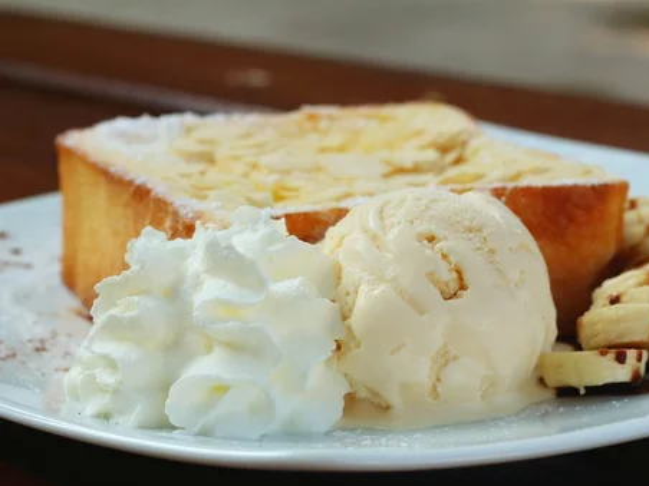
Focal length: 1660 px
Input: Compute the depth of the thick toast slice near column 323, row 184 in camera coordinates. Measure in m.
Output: I'd say 0.397 m.
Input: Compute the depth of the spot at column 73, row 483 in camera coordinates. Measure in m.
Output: I'd say 0.317 m.
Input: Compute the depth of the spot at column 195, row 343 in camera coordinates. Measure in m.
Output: I'd say 0.325 m.
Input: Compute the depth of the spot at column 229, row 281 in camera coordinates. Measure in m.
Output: I'd say 0.326 m.
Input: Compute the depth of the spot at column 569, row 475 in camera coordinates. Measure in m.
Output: I'd say 0.321 m.
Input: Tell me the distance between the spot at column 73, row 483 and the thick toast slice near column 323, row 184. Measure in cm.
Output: Roughly 11.0 cm.
